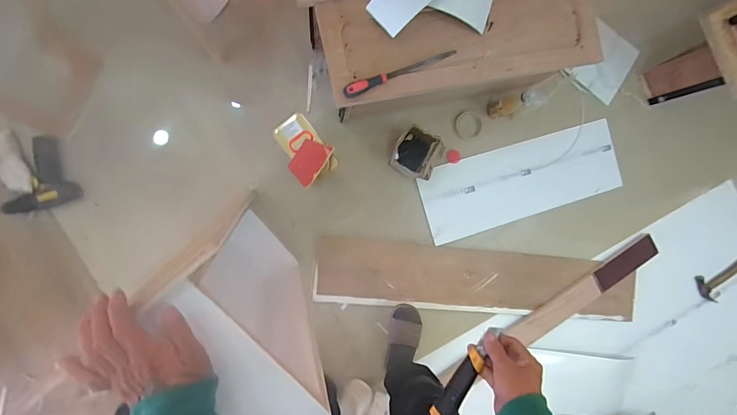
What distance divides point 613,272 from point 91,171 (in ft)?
5.489

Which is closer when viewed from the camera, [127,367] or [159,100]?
[127,367]

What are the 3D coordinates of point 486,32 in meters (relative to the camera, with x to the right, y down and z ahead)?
(0.293, -0.435, 0.867)

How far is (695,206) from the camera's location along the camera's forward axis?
1.220 meters

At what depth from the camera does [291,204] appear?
42.67 inches

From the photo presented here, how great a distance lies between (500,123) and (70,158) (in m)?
1.282

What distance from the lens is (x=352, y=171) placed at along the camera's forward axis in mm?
1083

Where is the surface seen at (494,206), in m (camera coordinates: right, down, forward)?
(0.420, -0.004, 1.163)

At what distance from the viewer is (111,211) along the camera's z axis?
989mm

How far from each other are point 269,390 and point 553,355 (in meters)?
1.262

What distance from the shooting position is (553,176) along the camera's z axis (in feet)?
3.873

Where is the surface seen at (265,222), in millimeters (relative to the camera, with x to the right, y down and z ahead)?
(-316, 45, 1067)

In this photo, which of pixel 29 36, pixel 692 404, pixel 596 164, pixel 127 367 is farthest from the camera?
pixel 692 404

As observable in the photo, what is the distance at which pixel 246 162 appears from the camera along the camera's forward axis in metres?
1.041

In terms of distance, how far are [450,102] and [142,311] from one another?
3.174 ft

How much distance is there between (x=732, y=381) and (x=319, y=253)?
157.5 centimetres

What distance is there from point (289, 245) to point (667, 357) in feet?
4.684

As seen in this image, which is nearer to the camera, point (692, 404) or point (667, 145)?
point (667, 145)

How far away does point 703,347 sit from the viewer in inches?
50.39

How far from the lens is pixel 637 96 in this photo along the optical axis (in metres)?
1.224

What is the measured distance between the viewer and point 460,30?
0.851 m

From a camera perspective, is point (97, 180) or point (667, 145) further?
point (667, 145)

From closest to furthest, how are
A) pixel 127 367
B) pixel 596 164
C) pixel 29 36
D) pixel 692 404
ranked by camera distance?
pixel 127 367 < pixel 29 36 < pixel 596 164 < pixel 692 404
